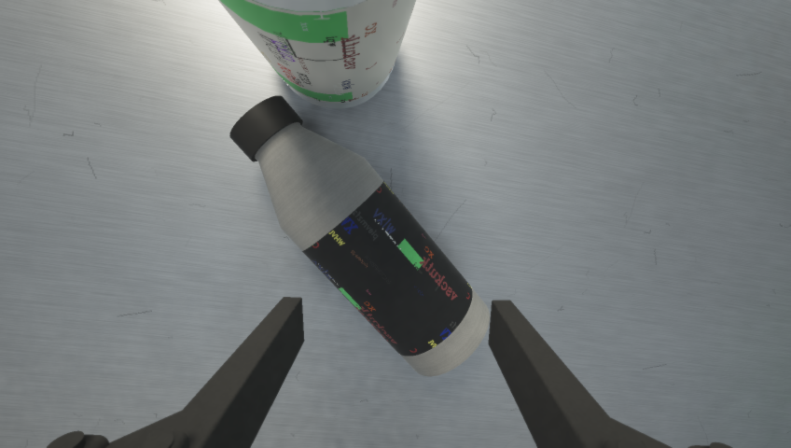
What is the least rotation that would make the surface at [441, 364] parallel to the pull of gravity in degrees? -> 70
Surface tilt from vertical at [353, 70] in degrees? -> 0
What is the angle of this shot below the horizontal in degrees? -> 79
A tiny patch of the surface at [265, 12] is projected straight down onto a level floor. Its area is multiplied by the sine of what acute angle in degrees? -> 0
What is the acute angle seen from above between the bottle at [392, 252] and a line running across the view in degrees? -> 50
